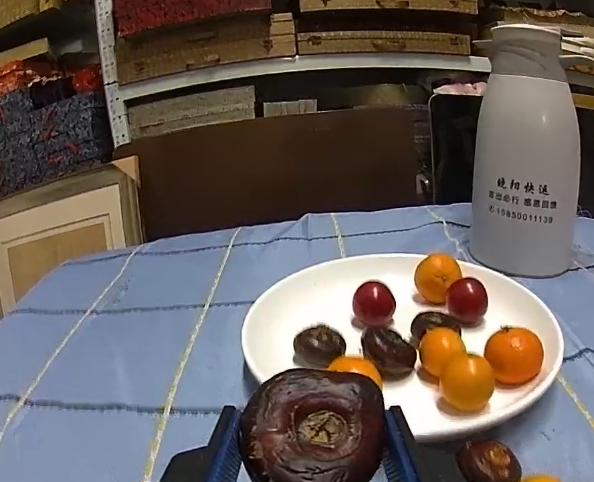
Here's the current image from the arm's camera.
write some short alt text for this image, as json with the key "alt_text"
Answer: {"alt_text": "gripper holding a dark brown round item in front of a white dish of fruit on a blue tablecloth"}
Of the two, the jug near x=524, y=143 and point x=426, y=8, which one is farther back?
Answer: point x=426, y=8
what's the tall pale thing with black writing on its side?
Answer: a jug
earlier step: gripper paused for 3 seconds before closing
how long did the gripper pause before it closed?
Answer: it paused for 3 seconds.
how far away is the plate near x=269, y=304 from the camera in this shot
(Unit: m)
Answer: 0.360
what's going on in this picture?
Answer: a gripper is holding a dark, shiny, round item over a table with a blue cloth, near a white dish of small fruits and a tall pale jug.
